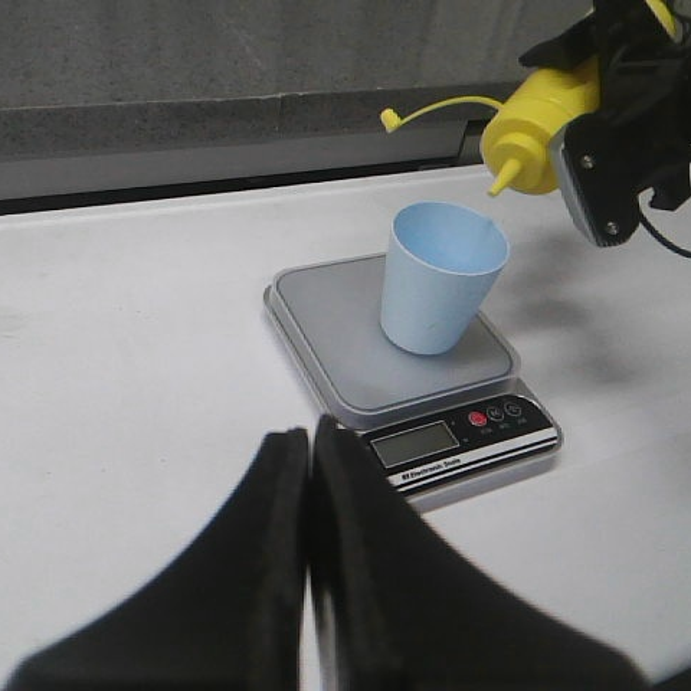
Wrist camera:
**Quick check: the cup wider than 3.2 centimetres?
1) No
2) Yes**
2)

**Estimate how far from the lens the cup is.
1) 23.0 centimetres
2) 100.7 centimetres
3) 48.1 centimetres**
3)

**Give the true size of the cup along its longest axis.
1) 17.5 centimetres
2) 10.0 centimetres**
2)

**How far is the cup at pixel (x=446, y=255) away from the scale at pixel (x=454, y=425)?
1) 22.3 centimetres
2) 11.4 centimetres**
2)

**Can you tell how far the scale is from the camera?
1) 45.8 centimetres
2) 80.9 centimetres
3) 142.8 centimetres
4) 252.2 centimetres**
1)

